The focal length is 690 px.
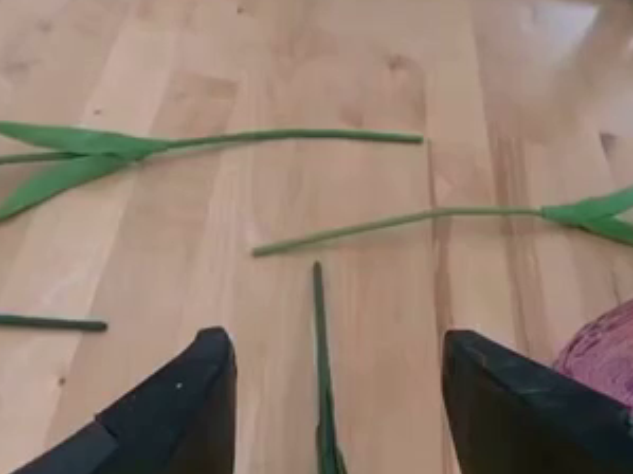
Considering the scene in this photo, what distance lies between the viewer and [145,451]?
0.216 ft

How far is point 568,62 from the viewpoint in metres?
0.614

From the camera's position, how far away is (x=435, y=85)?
543 mm

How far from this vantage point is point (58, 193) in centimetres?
38.9

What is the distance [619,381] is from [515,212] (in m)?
0.150

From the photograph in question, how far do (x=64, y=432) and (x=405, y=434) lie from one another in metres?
0.164

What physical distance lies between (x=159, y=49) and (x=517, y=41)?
318 mm

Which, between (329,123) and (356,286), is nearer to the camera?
(356,286)

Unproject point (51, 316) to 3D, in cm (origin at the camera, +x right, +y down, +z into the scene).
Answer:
(-13.4, 4.0, 33.9)

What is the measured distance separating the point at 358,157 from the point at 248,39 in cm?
13.9

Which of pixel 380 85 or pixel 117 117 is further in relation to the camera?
pixel 380 85

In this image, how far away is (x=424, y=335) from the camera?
1.260ft

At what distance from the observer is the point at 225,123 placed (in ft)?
1.507

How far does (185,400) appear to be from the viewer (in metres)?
0.078

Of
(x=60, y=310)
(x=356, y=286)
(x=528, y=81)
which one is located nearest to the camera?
(x=60, y=310)

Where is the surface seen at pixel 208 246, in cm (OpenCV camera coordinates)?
(-6.2, 0.6, 39.0)

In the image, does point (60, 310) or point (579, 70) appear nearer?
point (60, 310)

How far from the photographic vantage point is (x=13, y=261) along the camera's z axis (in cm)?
35.4

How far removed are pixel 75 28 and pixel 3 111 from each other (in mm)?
100

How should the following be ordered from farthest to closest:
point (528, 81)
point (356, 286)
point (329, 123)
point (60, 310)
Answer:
point (528, 81)
point (329, 123)
point (356, 286)
point (60, 310)

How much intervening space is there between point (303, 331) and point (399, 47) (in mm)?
295

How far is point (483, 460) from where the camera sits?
0.294 ft

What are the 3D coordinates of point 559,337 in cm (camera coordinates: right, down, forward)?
(14.1, 5.9, 40.5)
